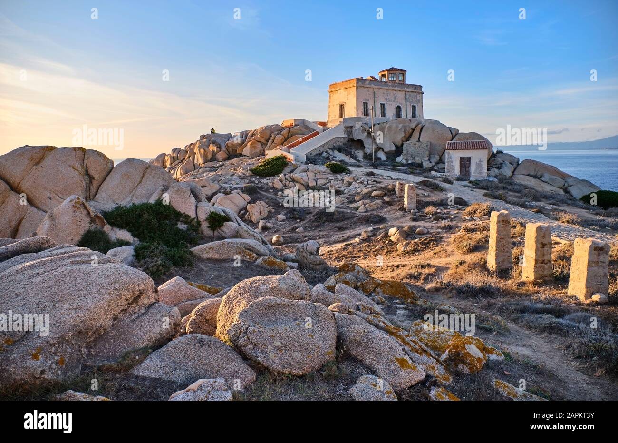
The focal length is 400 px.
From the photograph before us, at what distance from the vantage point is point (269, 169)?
3694cm

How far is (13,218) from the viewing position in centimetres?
1425

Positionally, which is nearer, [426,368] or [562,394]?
[426,368]

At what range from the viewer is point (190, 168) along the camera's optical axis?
166 feet

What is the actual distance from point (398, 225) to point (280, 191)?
12903 mm

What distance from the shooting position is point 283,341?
5.00 meters

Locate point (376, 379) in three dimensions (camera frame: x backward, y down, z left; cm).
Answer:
(-475, 189, -81)

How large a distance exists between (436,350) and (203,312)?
3859 millimetres

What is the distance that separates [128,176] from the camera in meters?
16.4

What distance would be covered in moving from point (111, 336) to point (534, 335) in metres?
8.92

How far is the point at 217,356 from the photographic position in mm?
4820

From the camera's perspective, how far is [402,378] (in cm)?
504

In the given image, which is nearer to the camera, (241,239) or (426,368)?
(426,368)

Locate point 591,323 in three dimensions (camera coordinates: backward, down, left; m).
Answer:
(-9.31, 2.39, -6.64)

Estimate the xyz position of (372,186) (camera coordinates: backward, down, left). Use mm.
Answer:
(-29656, -2596, -4784)

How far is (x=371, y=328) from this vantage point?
19.0 ft

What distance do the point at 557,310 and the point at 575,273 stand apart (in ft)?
5.76

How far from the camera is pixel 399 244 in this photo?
19.5 meters

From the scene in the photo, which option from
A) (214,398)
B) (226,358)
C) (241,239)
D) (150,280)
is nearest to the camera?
(214,398)

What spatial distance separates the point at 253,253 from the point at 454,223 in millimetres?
12185

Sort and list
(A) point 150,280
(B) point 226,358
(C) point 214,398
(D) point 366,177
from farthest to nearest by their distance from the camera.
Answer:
(D) point 366,177 > (A) point 150,280 > (B) point 226,358 > (C) point 214,398

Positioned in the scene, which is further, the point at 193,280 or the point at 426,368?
the point at 193,280

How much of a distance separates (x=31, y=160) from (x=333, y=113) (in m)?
40.8
